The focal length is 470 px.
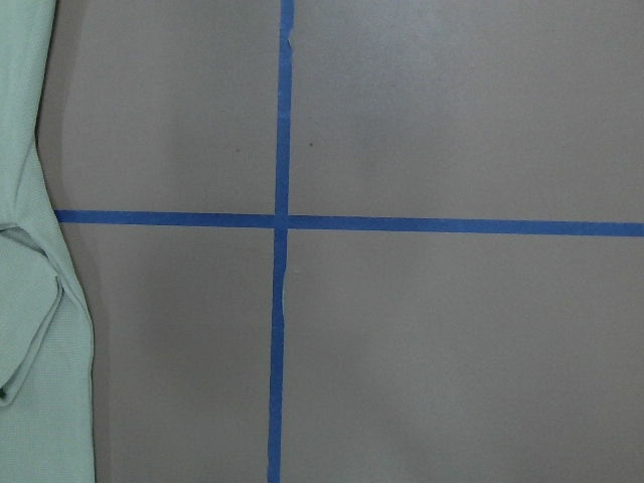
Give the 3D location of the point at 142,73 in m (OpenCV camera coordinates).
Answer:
(-0.135, -0.124, 0.348)

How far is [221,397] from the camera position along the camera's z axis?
35.0 cm

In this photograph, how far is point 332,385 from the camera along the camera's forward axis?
346 millimetres

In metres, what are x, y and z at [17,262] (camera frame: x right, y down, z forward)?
(-0.232, 0.017, 0.353)

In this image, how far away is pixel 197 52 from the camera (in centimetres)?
34.6

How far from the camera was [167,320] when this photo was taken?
1.150ft

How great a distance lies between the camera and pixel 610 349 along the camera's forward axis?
338 mm

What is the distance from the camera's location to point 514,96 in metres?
0.337

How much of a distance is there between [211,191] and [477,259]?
202 millimetres

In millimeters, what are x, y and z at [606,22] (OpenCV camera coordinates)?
(204, -157, 333)

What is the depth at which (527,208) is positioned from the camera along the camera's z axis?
1.110 feet

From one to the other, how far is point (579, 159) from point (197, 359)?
12.47 inches

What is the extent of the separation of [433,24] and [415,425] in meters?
0.294

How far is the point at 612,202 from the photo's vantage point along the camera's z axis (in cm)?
33.6

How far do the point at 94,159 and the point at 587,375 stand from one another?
0.399 metres

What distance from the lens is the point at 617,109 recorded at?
334 mm

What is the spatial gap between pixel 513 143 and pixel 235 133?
0.203 m

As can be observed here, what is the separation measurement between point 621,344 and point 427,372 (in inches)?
5.60
